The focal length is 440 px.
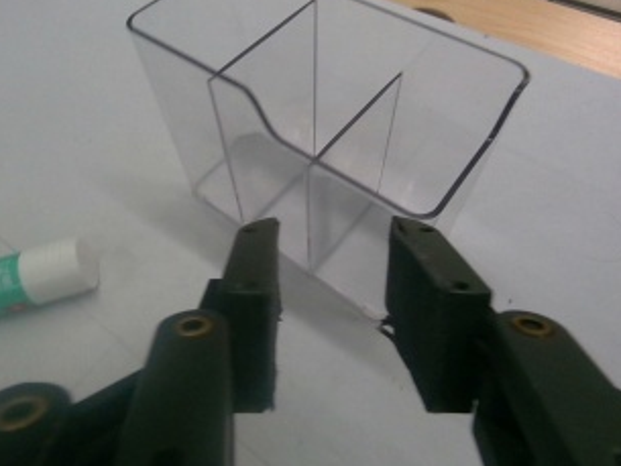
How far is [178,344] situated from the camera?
65 millimetres

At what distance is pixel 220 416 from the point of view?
5.3 centimetres

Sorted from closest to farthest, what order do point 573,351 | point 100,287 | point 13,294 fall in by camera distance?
1. point 573,351
2. point 13,294
3. point 100,287

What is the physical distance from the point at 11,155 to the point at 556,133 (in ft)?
1.058

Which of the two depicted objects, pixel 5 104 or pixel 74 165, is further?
pixel 5 104

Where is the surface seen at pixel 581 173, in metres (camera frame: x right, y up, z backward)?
(0.147, 0.032, -0.245)

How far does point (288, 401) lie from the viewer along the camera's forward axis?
18.4cm

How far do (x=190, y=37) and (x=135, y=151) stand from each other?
95mm

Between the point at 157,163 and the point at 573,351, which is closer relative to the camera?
the point at 573,351

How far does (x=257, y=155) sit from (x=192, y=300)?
82mm

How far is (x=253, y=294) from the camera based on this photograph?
2.95 inches

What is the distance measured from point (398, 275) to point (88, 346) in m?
0.160

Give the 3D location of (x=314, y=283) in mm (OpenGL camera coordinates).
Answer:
(2, -24, -211)

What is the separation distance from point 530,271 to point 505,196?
1.75 inches

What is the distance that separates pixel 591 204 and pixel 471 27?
0.185 meters

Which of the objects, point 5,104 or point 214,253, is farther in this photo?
point 5,104

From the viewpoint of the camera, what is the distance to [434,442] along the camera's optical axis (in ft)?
0.577

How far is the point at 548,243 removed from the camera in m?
0.222

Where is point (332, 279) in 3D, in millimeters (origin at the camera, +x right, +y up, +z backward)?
(10, -22, -212)

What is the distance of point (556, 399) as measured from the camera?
0.055 metres

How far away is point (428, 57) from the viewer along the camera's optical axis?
0.610 feet

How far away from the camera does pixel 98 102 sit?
279mm

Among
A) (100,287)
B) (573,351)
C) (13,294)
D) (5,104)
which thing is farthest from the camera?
(5,104)
